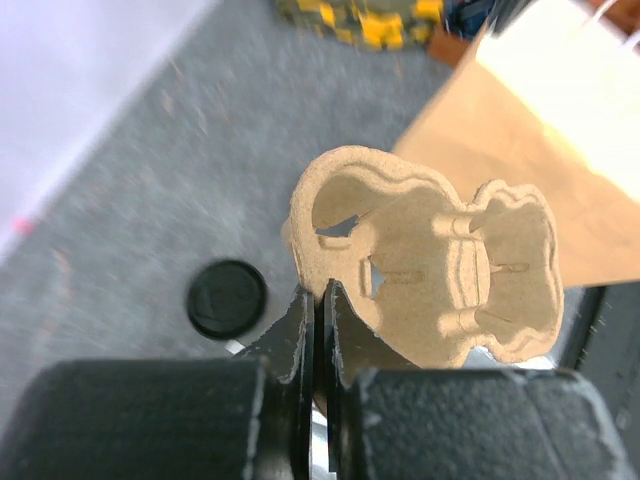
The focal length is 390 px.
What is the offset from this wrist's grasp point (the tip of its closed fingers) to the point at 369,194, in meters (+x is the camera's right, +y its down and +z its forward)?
(0.020, -0.039, 0.018)

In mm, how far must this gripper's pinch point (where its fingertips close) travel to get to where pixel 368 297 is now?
53

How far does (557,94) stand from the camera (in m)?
0.277

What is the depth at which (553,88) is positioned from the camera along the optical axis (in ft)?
0.914

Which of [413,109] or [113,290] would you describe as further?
[413,109]

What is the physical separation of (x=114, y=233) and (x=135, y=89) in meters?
0.236

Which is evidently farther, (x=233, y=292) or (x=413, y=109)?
(x=413, y=109)

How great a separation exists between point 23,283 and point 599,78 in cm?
67.7

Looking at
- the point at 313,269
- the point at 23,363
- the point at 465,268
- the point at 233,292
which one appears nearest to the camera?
the point at 313,269

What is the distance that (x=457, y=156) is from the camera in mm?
355

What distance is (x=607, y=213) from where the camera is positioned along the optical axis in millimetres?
287

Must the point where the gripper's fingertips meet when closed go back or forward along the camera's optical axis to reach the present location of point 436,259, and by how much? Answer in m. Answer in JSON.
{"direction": "forward", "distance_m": 0.041}

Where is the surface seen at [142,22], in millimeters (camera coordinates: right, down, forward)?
(-267, -319, 565)

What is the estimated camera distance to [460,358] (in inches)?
6.94

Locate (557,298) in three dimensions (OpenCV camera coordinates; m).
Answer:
(0.131, 0.032, 0.219)

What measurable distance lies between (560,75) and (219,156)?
1.469ft

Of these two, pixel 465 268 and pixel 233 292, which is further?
pixel 233 292

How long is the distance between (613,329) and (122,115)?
2.503 feet

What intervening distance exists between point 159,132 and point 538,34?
51.8 cm

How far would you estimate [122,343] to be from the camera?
501 millimetres

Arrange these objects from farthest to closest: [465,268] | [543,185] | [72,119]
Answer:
1. [72,119]
2. [543,185]
3. [465,268]

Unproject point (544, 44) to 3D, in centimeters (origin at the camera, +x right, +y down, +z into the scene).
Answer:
(16.0, -14.4, 28.4)

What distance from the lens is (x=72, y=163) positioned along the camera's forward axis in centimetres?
57.1

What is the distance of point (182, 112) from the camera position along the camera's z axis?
0.609m

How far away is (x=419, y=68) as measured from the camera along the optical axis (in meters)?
0.633

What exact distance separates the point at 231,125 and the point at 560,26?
1.475 feet

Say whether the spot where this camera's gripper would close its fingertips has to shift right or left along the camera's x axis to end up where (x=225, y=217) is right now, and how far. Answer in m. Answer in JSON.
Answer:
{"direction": "left", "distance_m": 0.140}
